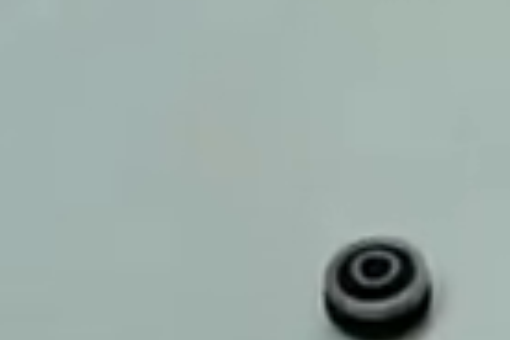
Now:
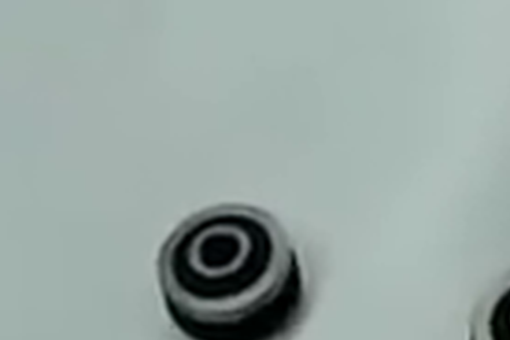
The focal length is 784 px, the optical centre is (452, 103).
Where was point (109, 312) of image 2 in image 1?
[269, 309]
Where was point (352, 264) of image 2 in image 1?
[472, 295]
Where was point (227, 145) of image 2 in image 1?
[386, 196]
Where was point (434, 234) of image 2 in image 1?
out of view
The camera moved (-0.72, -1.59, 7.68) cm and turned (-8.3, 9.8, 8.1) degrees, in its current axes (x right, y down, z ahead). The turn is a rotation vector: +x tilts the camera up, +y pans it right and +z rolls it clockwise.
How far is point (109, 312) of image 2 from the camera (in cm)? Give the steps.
In image 1: (269, 309)
Lens distortion: too large to triangulate
Depth by eye: about 23.2 cm
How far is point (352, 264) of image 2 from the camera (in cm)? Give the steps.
In image 1: (472, 295)
Lens distortion: small
Without the rotation = (472, 295) rotated by (8.3, -9.8, -8.1) degrees = (357, 184)
Disparity in y = 184 - 264 = -80 px
Pixels from centre = 184 - 103 = 81 px
Depth = (focal length * move down - pixels from centre * move ahead) / disparity = (784 * (-1.59) - 81 * 7.68) / (-80) = (-1246.56 - 622.08) / (-80) = -1868.64 / (-80) = 23.4 cm
